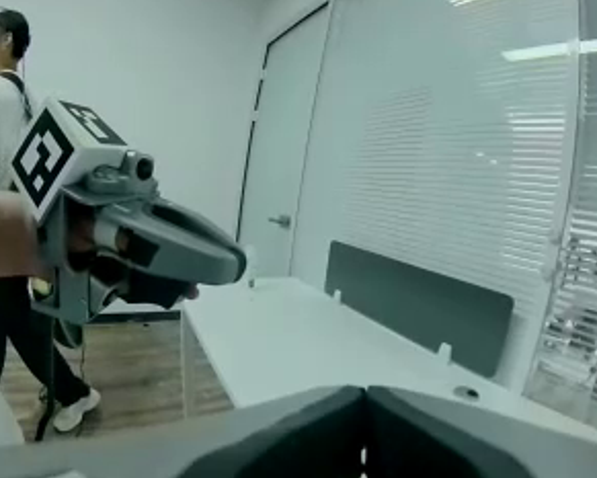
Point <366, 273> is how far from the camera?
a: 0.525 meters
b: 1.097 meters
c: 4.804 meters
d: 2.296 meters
b
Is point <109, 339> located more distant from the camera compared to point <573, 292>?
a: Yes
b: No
a
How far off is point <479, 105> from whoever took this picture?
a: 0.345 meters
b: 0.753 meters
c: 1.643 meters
b
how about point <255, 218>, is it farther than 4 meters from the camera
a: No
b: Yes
a
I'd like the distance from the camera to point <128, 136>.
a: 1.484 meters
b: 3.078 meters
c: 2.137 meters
c
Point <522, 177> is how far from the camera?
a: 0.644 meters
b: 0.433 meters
a
